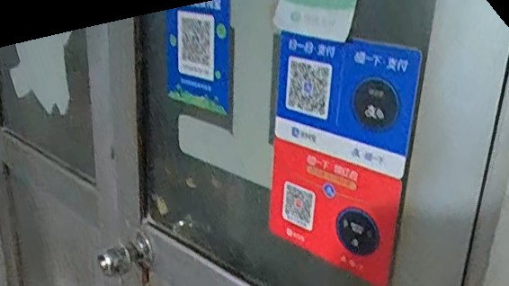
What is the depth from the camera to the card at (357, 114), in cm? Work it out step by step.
Opposite edges: (276, 92), (414, 111)
True span across the view: about 13.6 cm
Span in the image = sqrt((414 - 276)^2 + (111 - 92)^2) = 139 px
Focal length: about 520 px
Depth = focal length * true span / span in the image = 520 * 13.6 / 139 = 50.9 cm
